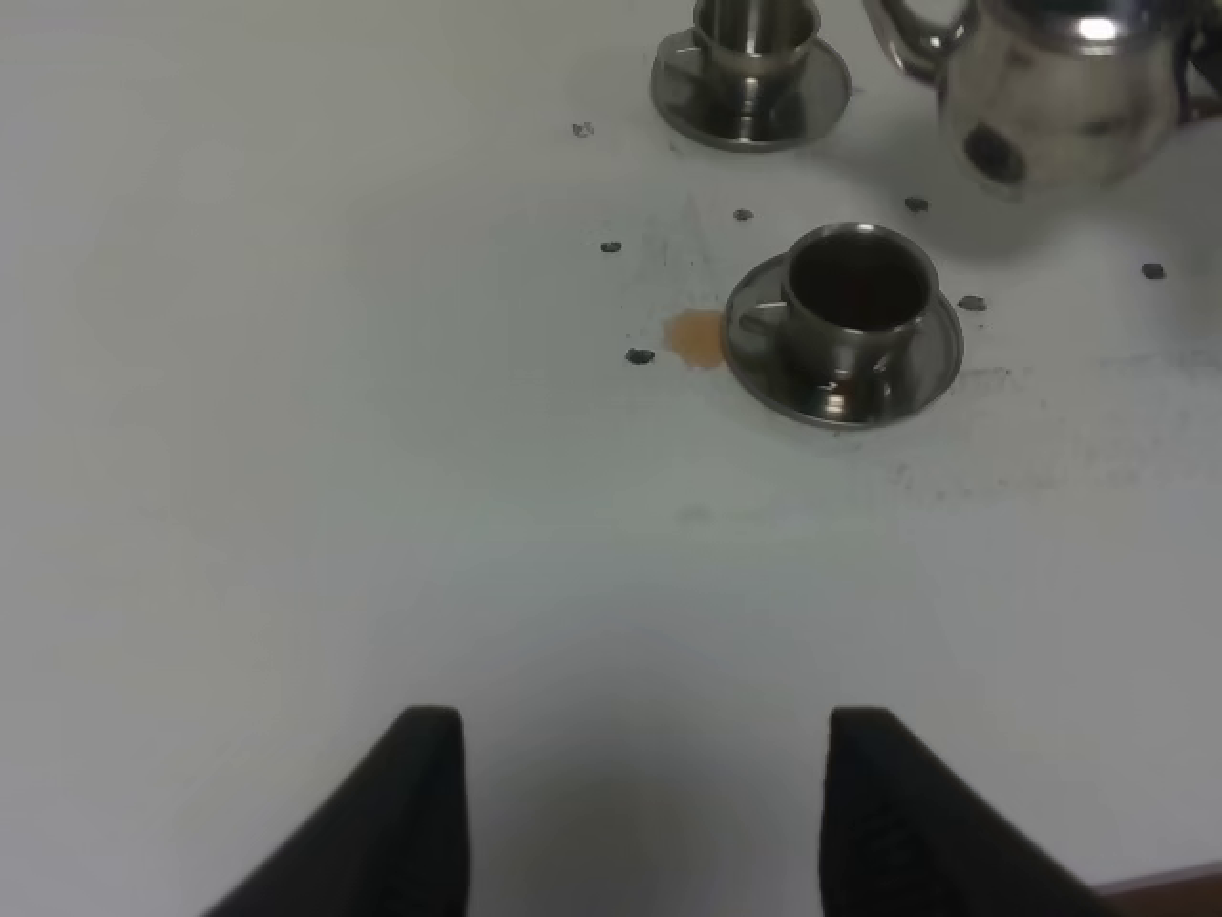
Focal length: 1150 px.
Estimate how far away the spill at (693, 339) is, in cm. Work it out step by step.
Real span ≈ 2.2 cm
Edges: (665, 339), (720, 339)
Span in the image = 720 - 665 = 55 px
Depth = focal length · real span / span in the image = 1150 · 2.2 / 55 = 46.0 cm
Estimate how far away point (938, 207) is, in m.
0.509
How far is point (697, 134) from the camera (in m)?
0.526
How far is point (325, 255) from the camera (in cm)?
48.1
